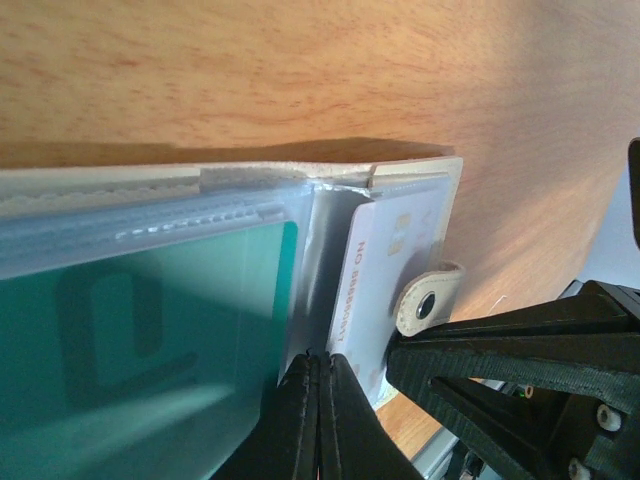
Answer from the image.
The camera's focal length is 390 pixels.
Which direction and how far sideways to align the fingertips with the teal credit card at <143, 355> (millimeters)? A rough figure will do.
27 mm left
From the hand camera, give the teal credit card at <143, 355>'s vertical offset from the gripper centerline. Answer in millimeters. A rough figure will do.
29 mm up
